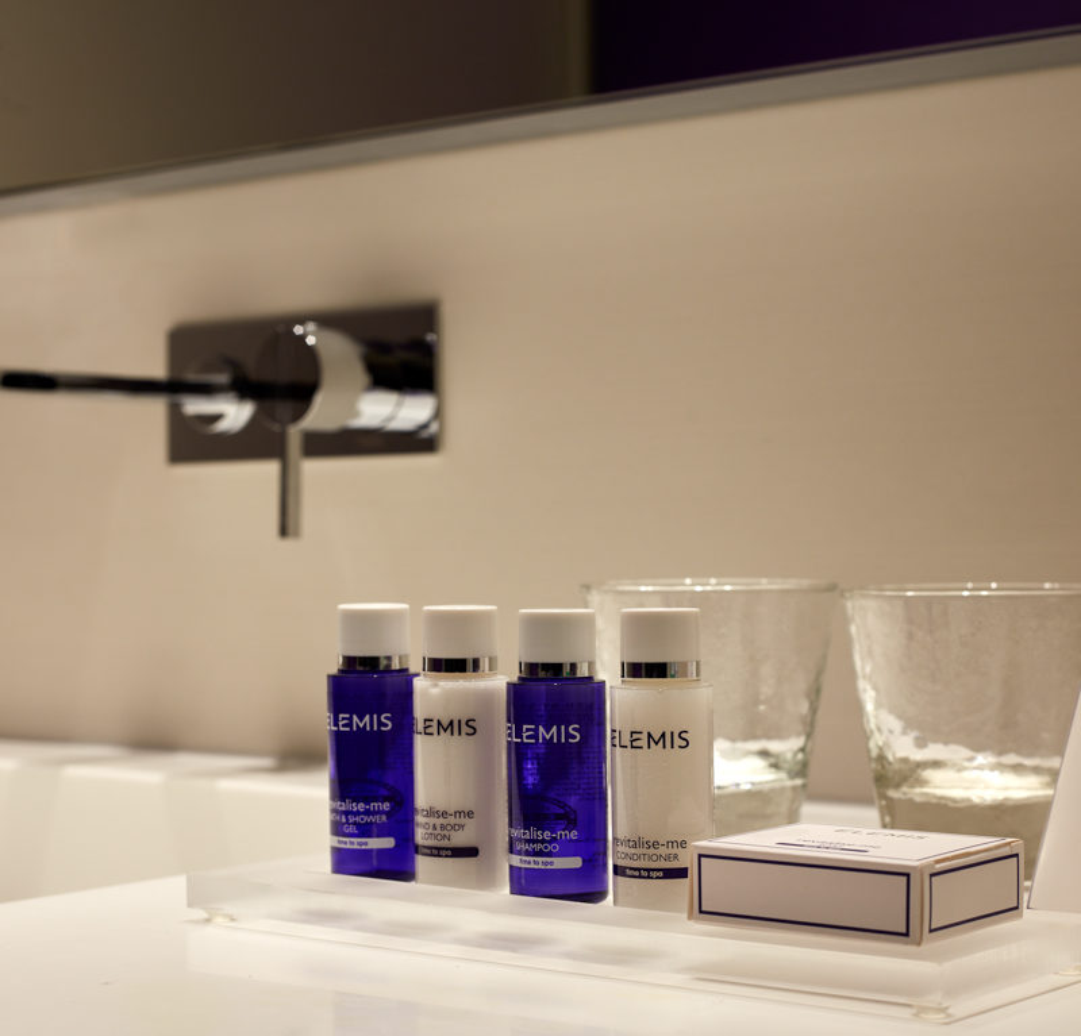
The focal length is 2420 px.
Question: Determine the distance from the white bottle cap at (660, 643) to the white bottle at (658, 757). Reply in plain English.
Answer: Just about 36 mm.

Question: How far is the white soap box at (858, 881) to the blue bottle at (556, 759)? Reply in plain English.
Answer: Close to 118 mm.

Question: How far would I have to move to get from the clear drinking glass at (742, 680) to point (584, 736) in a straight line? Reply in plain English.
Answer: Straight line: 98 mm.

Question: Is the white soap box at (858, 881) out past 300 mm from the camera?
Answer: Yes.

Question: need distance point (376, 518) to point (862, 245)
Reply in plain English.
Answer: I get 268 mm.

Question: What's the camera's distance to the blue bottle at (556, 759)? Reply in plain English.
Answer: 771 mm.

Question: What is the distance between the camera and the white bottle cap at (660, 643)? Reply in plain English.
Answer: Close to 765 mm.

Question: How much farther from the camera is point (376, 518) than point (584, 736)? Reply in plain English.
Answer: 326 mm behind.

